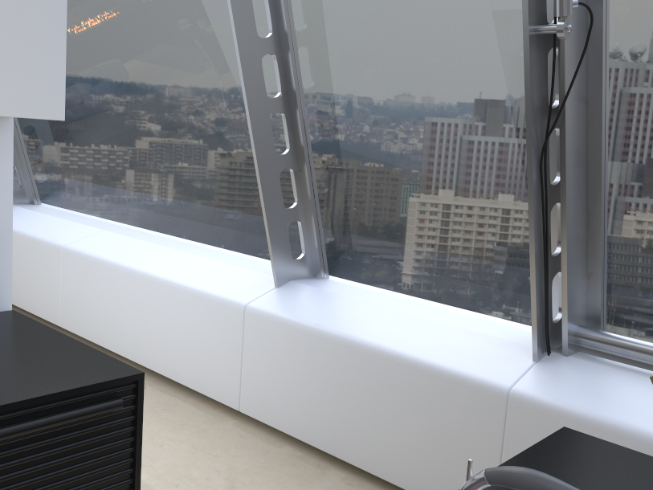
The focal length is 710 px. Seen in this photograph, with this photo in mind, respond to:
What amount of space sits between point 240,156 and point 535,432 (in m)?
2.35

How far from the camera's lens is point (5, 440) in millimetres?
1740

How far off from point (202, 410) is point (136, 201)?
6.16 ft

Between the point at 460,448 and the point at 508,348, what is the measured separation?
46cm

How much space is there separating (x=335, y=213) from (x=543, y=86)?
1.53m

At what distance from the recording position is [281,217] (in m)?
3.79

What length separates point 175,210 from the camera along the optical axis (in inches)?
192

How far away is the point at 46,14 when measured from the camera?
6.94 feet

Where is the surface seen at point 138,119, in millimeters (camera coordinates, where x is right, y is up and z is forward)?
(-1248, 837, 4793)

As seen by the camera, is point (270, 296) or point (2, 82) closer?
point (2, 82)

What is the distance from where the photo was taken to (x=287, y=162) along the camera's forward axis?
375 centimetres

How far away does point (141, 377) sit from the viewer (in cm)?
198

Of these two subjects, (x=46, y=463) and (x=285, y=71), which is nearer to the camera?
(x=46, y=463)

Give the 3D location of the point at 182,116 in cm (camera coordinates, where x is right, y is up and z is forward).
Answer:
(-89, 80, 444)

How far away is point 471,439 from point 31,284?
12.4ft

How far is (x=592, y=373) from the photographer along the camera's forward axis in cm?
269

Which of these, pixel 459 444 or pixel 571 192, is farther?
pixel 459 444

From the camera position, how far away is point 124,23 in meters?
4.53

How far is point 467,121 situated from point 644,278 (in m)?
0.96

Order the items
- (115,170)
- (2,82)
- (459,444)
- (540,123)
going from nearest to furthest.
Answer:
1. (2,82)
2. (540,123)
3. (459,444)
4. (115,170)

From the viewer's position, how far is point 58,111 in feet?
7.17

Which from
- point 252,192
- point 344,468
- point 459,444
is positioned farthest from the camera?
point 252,192

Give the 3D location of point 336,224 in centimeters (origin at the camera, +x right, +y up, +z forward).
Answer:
(5, 11, 382)
